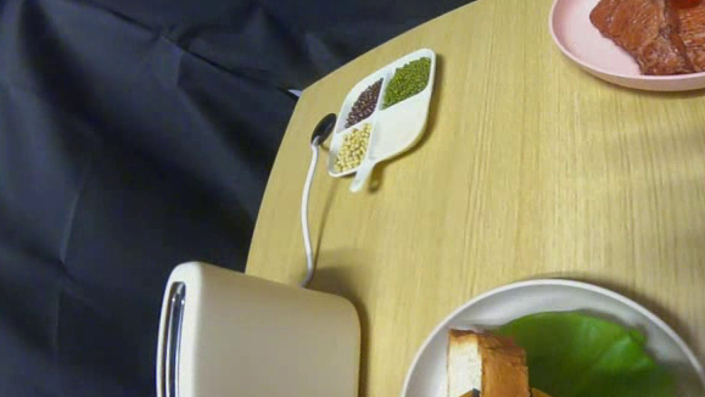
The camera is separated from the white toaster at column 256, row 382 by 262 mm.
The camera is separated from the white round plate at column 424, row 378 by 250 mm.
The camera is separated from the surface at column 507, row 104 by 339 mm.
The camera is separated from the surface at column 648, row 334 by 150 mm.
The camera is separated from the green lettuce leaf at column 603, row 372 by 158 mm.
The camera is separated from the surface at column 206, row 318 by 257 mm.
